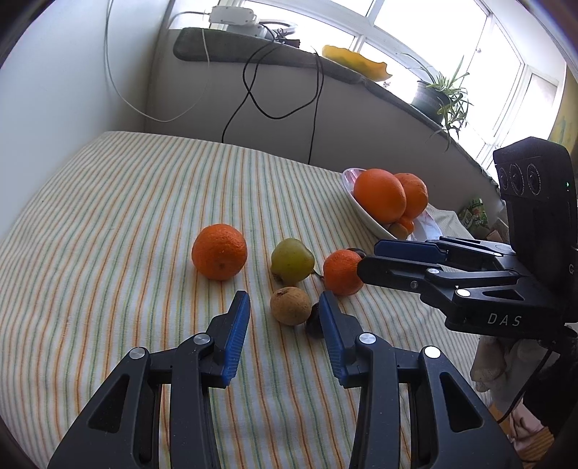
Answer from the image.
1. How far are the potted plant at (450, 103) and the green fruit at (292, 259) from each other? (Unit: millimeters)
Around 611 millimeters.
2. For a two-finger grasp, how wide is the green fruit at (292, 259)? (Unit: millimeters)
Around 32 millimeters.
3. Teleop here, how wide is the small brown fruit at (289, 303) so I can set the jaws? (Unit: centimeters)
Around 2.6 centimeters.
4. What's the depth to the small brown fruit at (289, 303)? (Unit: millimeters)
Around 133 millimeters.
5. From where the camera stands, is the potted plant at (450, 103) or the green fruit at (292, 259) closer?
The green fruit.
